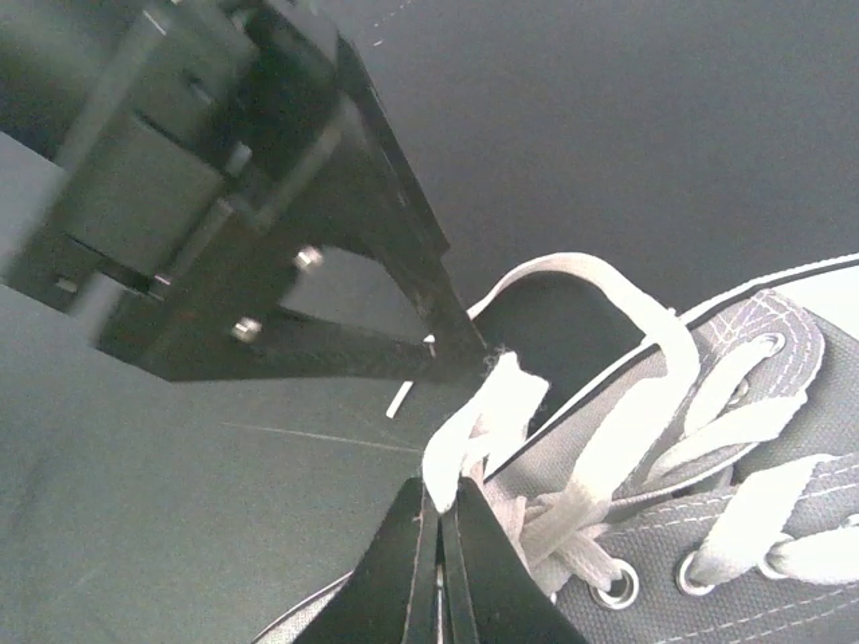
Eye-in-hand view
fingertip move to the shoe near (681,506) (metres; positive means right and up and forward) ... (+0.048, -0.006, +0.006)
